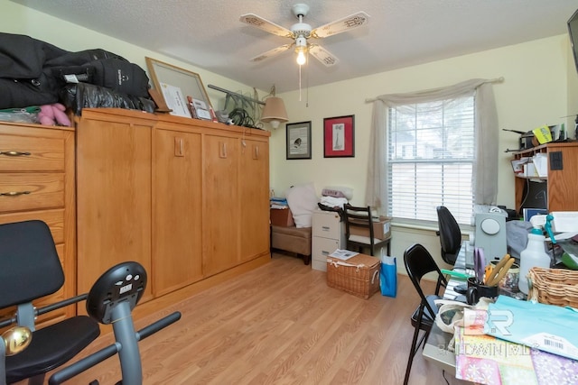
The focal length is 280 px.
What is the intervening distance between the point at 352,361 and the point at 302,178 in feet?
8.92

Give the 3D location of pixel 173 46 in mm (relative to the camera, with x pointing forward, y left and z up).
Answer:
(2766, 1145, 1455)

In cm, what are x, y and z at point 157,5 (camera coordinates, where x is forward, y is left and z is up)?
(206, 97, 139)

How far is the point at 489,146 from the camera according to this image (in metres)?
2.76

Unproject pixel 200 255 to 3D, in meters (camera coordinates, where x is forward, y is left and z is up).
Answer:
(2.84, 0.91, -0.65)

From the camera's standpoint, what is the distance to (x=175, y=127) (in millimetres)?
2586

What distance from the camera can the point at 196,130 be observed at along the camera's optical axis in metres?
2.77

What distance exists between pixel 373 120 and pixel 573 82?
175 cm

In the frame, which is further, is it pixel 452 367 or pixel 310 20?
pixel 310 20

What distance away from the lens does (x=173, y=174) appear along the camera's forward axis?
8.49 ft

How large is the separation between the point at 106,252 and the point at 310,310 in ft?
5.78

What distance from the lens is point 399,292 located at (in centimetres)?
292

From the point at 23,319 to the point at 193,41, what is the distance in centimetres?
246

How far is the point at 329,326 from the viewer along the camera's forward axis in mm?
2271

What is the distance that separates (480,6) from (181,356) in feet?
10.8

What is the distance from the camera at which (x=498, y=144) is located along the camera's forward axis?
278cm

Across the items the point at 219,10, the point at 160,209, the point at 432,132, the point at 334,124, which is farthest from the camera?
the point at 334,124

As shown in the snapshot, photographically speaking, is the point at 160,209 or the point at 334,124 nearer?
the point at 160,209

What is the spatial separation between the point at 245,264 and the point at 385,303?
1.63 meters

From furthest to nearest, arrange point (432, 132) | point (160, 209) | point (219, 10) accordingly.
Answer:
point (432, 132)
point (160, 209)
point (219, 10)

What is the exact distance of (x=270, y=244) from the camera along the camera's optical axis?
3.95 m

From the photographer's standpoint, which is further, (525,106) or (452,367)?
(525,106)

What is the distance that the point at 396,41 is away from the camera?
2627mm
